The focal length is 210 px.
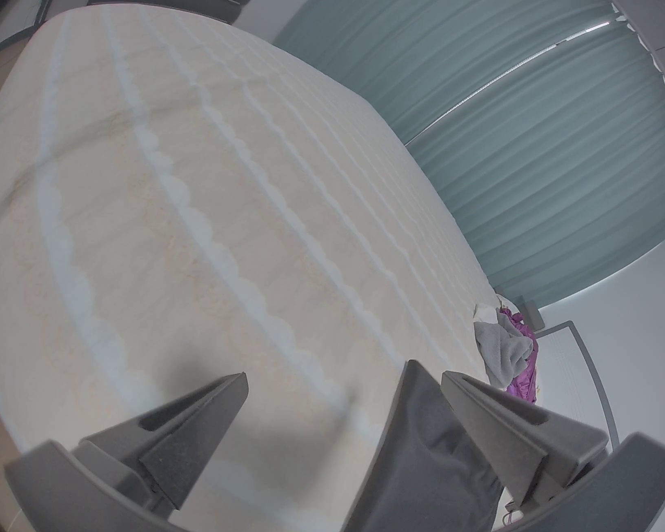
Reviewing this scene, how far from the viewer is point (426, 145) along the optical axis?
4.229ft

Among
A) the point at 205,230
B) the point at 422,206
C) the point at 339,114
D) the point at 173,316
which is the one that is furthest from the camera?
the point at 422,206

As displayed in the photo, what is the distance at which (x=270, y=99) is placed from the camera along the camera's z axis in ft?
0.835

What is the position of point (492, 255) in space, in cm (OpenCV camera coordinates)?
(121.3, -9.2, 136.3)

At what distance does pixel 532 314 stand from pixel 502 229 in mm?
723

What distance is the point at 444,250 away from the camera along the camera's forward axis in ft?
1.734

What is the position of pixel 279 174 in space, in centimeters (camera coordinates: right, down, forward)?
(-5.2, -9.0, 19.7)

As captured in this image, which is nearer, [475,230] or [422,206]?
[422,206]

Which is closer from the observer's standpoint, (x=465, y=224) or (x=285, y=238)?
(x=285, y=238)

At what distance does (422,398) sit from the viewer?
0.170 m

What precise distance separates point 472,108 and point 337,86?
39.04 inches

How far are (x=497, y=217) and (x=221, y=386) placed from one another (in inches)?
68.15

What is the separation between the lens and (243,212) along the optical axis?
0.492 feet

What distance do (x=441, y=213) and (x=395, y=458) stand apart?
89.7 cm

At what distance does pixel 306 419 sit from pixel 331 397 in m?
0.024

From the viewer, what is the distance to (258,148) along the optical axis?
0.192 m

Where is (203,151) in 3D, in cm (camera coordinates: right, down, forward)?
(-10.5, -9.3, 14.6)

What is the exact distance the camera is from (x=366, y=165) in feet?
1.254

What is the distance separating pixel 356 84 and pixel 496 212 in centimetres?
139.8

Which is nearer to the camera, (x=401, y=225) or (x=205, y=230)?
(x=205, y=230)

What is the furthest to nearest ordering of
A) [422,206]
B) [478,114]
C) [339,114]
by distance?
[478,114] → [422,206] → [339,114]

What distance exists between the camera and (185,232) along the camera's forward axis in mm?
113

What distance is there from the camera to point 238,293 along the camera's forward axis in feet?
0.400
